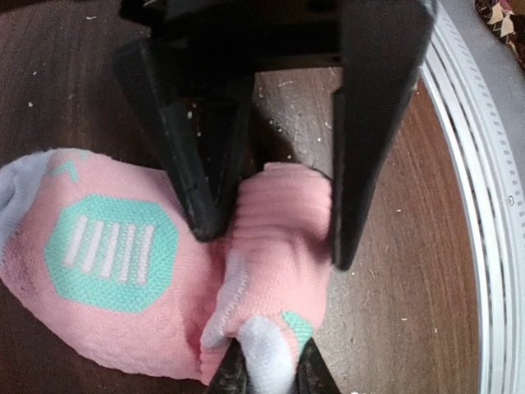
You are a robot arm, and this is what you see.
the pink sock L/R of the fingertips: left
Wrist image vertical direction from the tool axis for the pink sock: up
